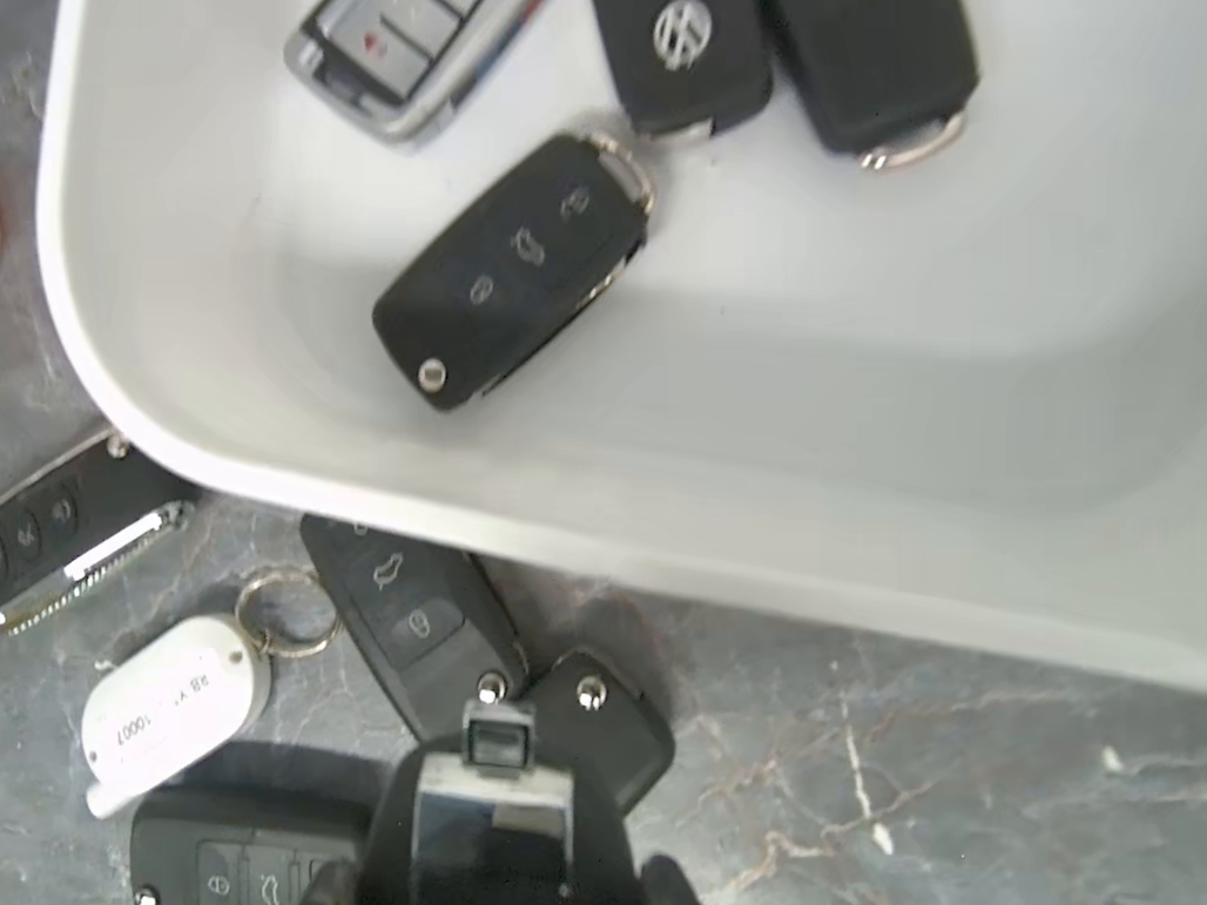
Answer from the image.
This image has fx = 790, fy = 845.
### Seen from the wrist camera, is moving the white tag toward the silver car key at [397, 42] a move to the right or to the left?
Right

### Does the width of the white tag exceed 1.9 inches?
No

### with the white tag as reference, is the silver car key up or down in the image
Up

